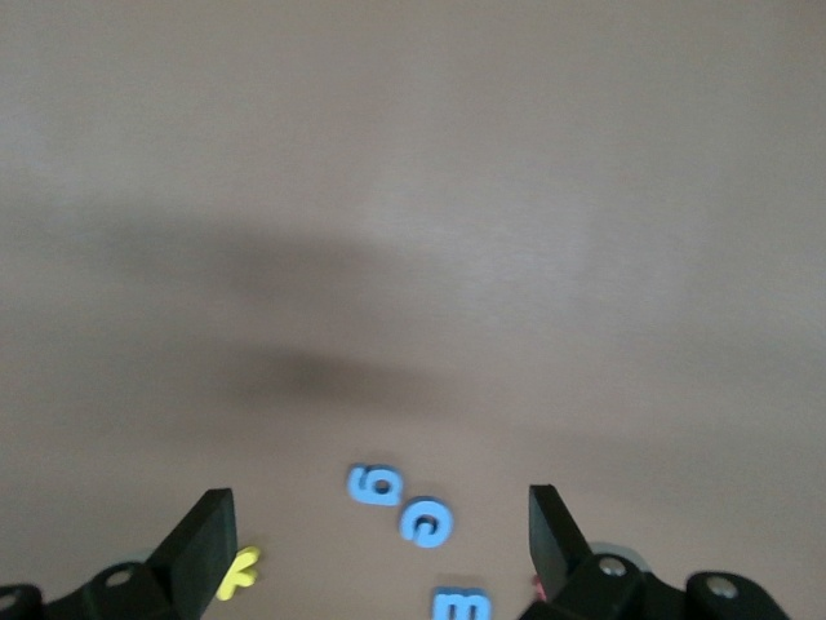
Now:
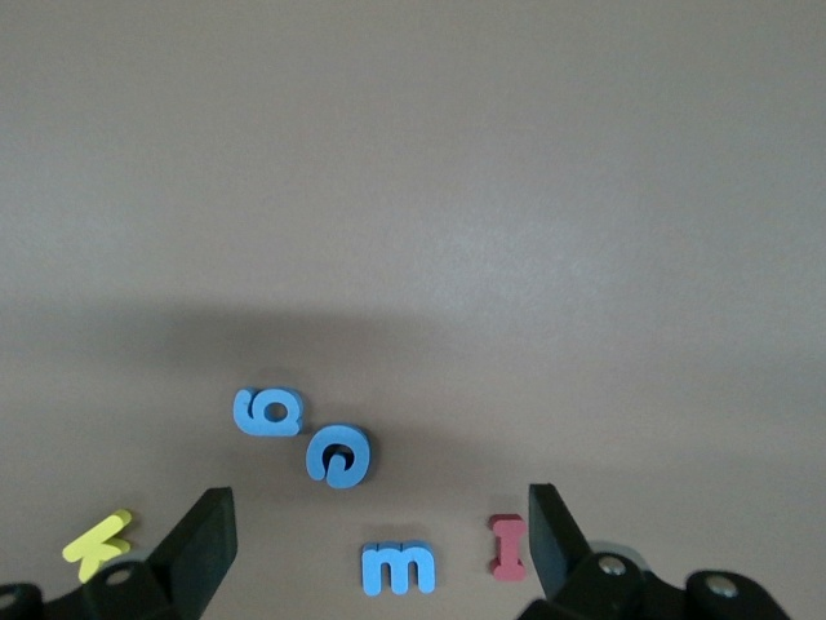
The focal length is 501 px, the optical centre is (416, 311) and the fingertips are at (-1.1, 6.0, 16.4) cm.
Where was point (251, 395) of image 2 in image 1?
[363, 472]
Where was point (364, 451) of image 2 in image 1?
[446, 520]
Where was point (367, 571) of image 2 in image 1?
[437, 610]
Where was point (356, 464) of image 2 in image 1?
[439, 530]
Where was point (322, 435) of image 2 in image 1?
[415, 507]
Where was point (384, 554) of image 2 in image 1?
[452, 598]
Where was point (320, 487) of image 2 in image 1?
[411, 545]
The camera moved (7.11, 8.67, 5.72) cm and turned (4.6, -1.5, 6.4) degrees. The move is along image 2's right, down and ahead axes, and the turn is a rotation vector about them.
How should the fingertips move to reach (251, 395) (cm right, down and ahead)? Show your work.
In image 1: (363, 472)
Lens distortion: small
Without the rotation = (363, 472) rotated by (-4.6, 1.5, -6.4) degrees = (396, 522)
Parallax in x = 396 - 251 = 145 px
Pixels from centre = 396 - 416 = -20 px
Depth = (focal length * move right - pixels from centre * move ahead) / parallax = (501 * 7.11 - (-20) * 5.72) / 145 = (3562.11 - (-114.4)) / 145 = 3676.51 / 145 = 25.4 cm
Right of the camera = (x - centre x) * depth / focal length = (251 - 416) * 25.4 / 501 = -8.4 cm
Down from the camera = (y - centre y) * depth / focal length = (395 - 311) * 25.4 / 501 = 4.3 cm
Offset = (right, down, depth) - fingertips = (-8.4, 4.3, 25.4) - (-1.1, 6.0, 16.4) = (-7.3, -1.7, 9.0) cm
Is that point where the fingertips would close? no
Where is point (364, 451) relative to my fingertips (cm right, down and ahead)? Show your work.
In image 1: (446, 520)
Lens distortion: small
Without the rotation = (446, 520) rotated by (-4.6, 1.5, -6.4) degrees = (487, 564)
Parallax in x = 487 - 364 = 123 px
Pixels from centre = 487 - 416 = 71 px
Depth = (focal length * move right - pixels from centre * move ahead) / parallax = (501 * 7.11 - 71 * 5.72) / 123 = (3562.11 - 406.12) / 123 = 3155.99 / 123 = 25.7 cm
Right of the camera = (x - centre x) * depth / focal length = (364 - 416) * 25.7 / 501 = -2.7 cm
Down from the camera = (y - centre y) * depth / focal length = (451 - 311) * 25.7 / 501 = 7.2 cm
Offset = (right, down, depth) - fingertips = (-2.7, 7.2, 25.7) - (-1.1, 6.0, 16.4) = (-1.6, 1.2, 9.3) cm
Is that point where the fingertips would close? no
